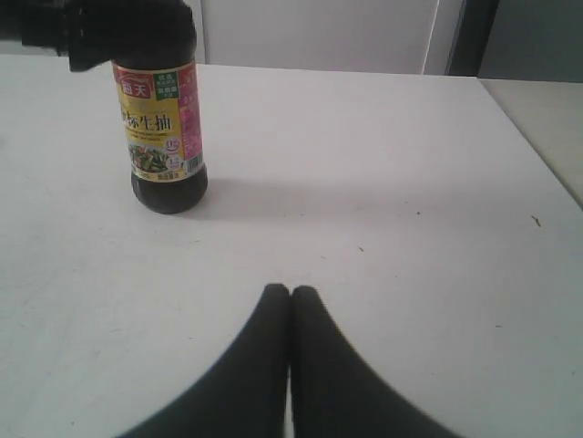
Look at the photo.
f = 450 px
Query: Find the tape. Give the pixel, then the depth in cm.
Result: I can't tell, because I don't see any tape.
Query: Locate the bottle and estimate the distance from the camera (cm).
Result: (162, 128), 34 cm
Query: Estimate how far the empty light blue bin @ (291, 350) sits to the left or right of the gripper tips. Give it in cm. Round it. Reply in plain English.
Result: I can't see the empty light blue bin here.
